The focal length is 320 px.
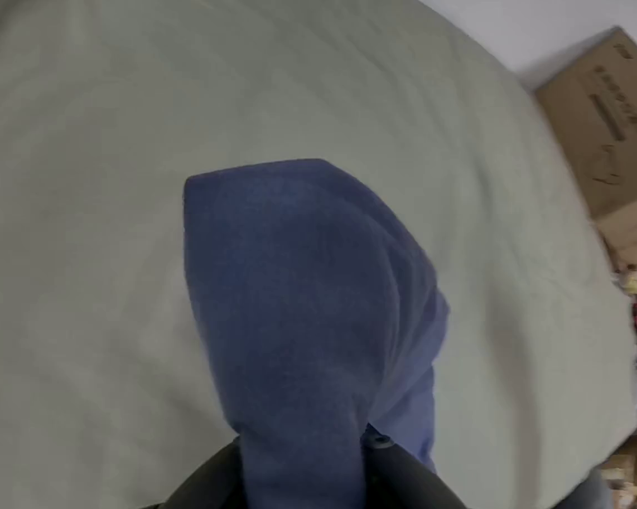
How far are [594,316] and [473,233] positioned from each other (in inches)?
16.86

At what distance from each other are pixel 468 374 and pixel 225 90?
1.044ft

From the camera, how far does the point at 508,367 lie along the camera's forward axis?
0.273 m

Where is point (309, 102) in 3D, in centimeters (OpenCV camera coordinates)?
(-0.8, -14.1, 27.3)

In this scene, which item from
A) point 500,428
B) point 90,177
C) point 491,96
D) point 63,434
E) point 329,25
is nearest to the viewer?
point 63,434

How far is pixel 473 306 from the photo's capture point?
27.5 centimetres

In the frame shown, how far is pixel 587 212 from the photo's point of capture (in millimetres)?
692

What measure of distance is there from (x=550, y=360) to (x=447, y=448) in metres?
0.227

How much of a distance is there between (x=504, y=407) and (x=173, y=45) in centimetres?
46.3

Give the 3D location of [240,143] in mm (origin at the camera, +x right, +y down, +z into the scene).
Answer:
(-57, -83, 221)

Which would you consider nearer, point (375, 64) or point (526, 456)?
point (526, 456)

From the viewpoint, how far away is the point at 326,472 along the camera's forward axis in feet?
0.216

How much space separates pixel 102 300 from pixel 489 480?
0.339 meters

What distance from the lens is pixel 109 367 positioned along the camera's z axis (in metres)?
0.132

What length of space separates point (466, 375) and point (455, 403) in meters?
0.029

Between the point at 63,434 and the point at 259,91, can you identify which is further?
the point at 259,91

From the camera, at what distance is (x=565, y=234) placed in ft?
1.614

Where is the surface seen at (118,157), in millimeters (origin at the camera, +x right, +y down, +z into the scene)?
(-129, -66, 175)

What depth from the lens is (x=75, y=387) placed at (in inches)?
4.72

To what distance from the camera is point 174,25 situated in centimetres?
24.1

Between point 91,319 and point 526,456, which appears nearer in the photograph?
point 91,319

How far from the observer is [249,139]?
226 millimetres

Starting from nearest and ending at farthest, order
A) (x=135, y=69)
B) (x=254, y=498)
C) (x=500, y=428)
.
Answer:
(x=254, y=498) → (x=135, y=69) → (x=500, y=428)
